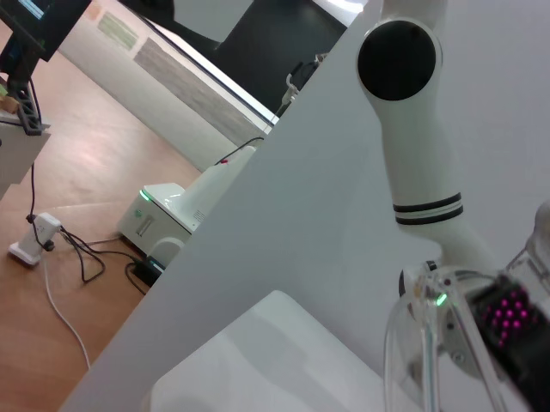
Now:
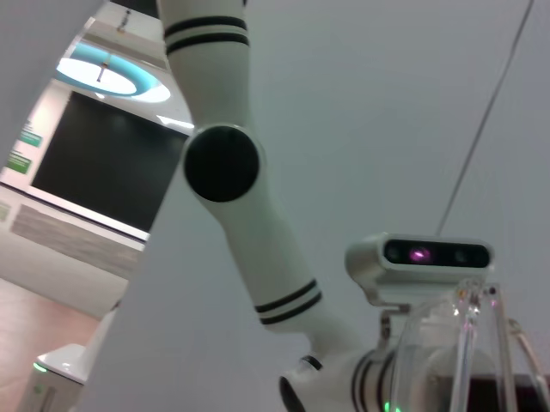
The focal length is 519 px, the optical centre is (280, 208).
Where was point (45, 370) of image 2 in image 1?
[148, 199]
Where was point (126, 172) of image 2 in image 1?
[252, 32]
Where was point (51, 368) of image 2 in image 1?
[155, 200]
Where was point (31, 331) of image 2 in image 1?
[138, 161]
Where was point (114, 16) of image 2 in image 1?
out of view
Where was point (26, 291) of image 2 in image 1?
[139, 123]
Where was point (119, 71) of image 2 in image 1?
out of view
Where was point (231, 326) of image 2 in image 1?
[338, 217]
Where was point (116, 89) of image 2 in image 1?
out of view
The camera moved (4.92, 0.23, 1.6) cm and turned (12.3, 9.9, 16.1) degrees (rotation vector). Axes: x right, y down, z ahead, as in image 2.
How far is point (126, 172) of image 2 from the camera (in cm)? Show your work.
Match in image 1: (252, 32)
Lens distortion: small
With the camera's turn undone = (252, 32) rotated by (-12.3, -9.9, -16.1) degrees = (132, 172)
Shift in x = 132 - 126 = 6 px, too small to triangulate
Depth by eye: about 531.1 cm
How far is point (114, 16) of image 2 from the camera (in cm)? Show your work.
Match in image 1: out of view, so can't triangulate
Depth by eye: about 408.7 cm
